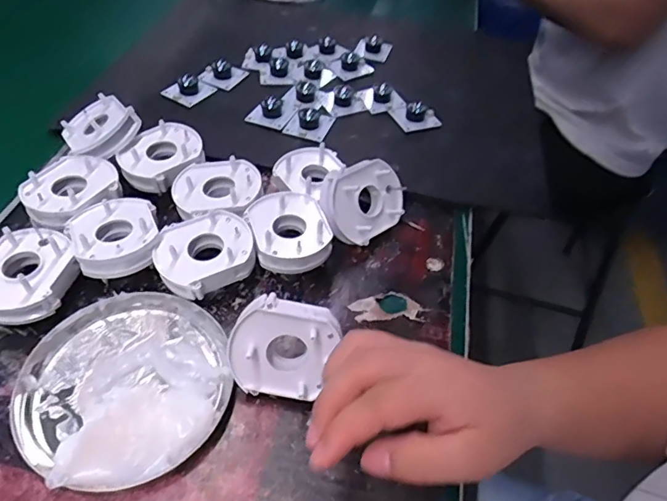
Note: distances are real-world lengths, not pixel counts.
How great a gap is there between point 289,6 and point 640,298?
106.1cm

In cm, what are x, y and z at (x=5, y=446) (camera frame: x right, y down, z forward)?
(-19.3, 11.5, 28.8)

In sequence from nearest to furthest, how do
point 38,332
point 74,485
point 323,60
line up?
point 74,485 < point 38,332 < point 323,60

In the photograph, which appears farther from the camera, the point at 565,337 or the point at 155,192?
the point at 565,337

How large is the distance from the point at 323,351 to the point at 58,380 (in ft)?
0.567

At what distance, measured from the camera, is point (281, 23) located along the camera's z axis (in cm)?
66.5

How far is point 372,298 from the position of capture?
374mm

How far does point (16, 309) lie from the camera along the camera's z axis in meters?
0.320

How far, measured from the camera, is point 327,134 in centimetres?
48.8

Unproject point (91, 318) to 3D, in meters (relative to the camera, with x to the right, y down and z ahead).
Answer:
(-0.170, 0.048, 0.344)

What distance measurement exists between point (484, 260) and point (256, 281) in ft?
2.794

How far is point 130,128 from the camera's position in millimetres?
429

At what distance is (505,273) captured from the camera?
113.7cm

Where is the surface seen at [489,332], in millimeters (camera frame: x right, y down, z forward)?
(385, 201, 1204)

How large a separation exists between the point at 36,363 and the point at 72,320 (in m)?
0.033

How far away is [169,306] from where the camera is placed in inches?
14.03

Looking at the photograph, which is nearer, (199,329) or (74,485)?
(74,485)

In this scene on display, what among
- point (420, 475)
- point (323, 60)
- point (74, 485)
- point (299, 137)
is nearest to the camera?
point (420, 475)

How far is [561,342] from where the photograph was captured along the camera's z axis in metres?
1.183

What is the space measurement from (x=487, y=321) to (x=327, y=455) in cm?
104.8

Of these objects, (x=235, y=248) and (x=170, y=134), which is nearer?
(x=235, y=248)

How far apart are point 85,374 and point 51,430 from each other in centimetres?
3.8

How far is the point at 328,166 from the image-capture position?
44.0 cm
